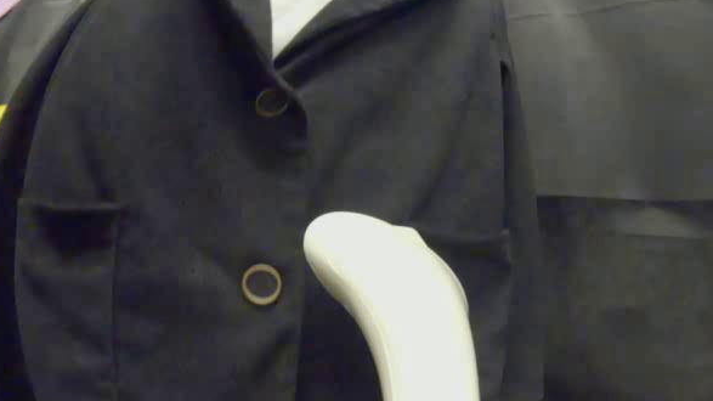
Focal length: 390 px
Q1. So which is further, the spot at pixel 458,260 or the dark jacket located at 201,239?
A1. That's the spot at pixel 458,260.

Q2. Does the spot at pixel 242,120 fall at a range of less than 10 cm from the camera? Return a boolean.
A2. false

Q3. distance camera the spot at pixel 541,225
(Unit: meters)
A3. It's 0.483 m away.

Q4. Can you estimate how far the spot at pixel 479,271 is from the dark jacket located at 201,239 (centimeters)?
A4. About 17.8 cm, straight-line.

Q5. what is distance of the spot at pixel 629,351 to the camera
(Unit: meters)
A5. The depth is 0.343 m.

